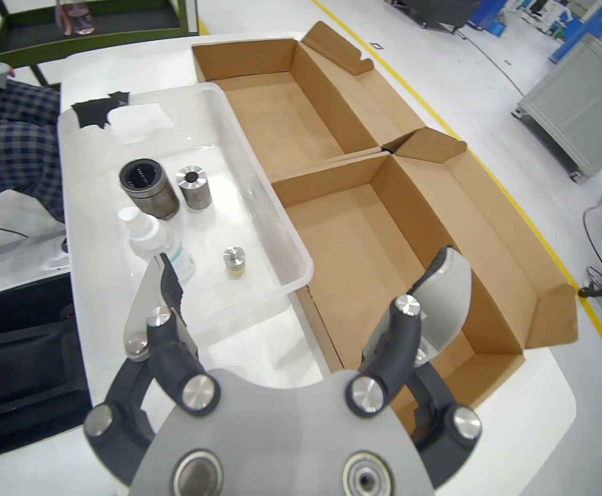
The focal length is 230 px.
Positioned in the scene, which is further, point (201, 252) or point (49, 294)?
point (49, 294)

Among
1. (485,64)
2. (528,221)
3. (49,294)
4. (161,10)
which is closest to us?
(49,294)

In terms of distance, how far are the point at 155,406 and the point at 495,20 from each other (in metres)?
6.375

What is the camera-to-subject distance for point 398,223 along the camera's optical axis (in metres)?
0.365

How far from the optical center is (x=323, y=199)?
0.367 m

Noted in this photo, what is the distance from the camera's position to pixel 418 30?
254.7cm

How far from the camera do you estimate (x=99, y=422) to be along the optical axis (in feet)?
0.203

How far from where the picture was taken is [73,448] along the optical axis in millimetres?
356

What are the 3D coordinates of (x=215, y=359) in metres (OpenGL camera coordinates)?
(-0.086, -0.140, -0.259)

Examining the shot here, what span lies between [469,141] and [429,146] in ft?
5.950

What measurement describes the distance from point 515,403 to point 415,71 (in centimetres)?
260.7

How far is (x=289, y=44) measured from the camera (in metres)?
0.449

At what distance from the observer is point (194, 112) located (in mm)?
304

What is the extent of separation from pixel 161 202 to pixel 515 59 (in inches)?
215.09

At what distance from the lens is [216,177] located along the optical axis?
14.02 inches

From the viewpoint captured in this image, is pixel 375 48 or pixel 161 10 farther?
pixel 375 48

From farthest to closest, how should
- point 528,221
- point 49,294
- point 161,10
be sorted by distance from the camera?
point 528,221 > point 161,10 > point 49,294

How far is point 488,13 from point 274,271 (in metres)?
5.392

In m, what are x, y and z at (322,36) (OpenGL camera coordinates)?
(0.072, 0.434, -0.460)

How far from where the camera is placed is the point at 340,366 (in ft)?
0.723

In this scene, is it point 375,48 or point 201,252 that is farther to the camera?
point 375,48

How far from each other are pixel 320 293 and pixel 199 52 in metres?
0.473

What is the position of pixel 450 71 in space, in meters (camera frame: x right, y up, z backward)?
(1.701, 1.771, -2.190)
